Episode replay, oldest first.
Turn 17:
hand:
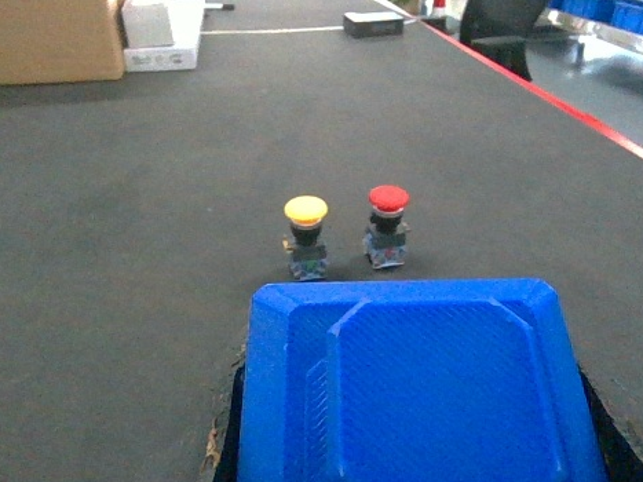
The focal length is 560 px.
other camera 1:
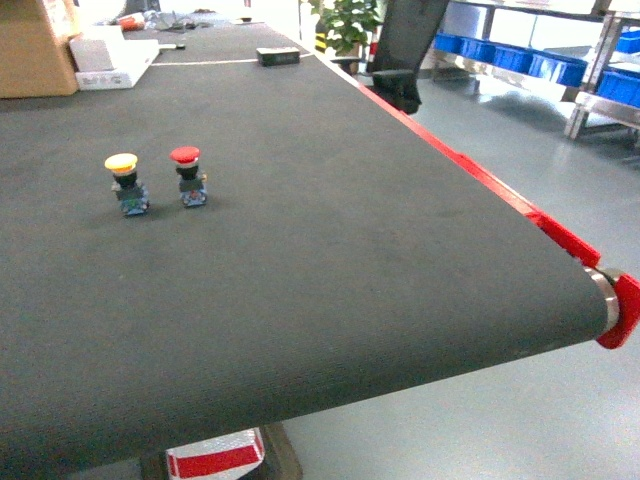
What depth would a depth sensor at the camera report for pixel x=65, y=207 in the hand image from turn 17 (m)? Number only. 0.683
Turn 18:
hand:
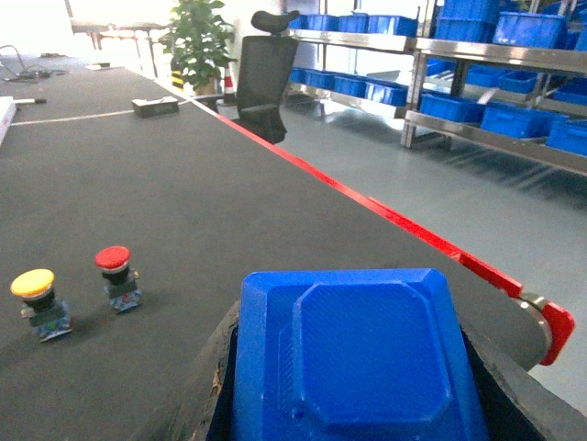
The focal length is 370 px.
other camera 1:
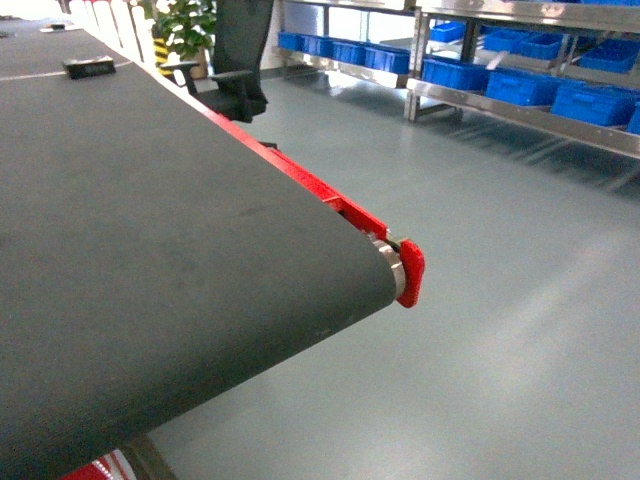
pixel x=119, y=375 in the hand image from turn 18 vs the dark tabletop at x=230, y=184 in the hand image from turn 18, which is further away dark tabletop at x=230, y=184 in the hand image from turn 18
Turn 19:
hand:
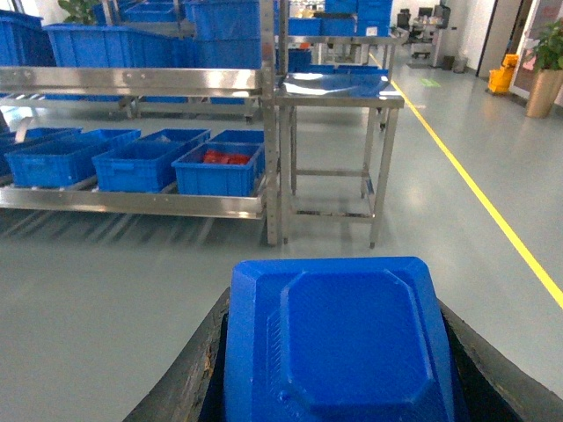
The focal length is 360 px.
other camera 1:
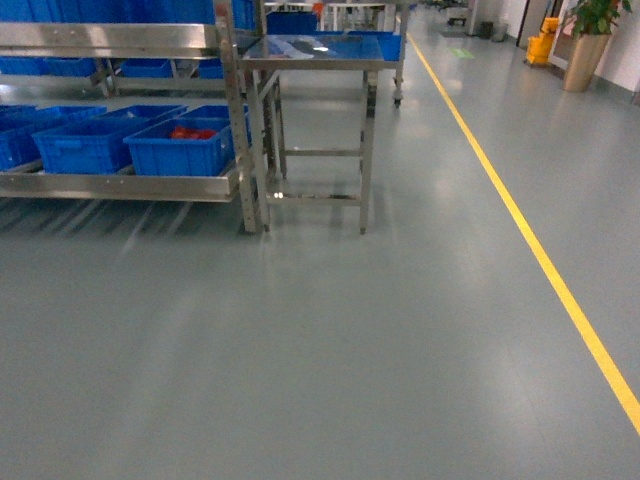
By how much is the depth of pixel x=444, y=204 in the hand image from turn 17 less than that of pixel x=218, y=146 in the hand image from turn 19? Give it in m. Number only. 1.325
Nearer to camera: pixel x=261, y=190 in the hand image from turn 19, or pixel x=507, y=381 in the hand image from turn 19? pixel x=507, y=381 in the hand image from turn 19
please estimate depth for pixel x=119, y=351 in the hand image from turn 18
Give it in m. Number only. 0.411
